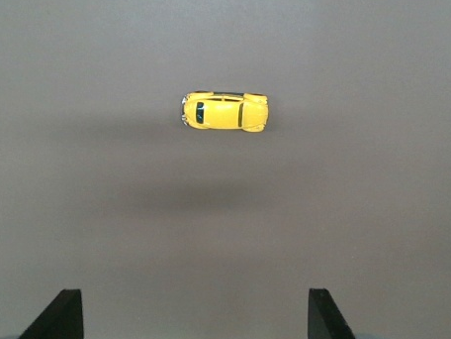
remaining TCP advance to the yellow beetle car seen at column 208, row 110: 30.8 cm
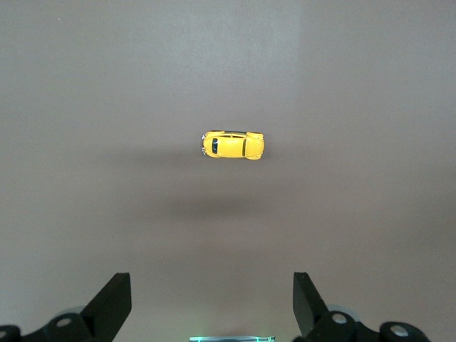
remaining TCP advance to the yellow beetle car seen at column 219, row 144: 30.8 cm
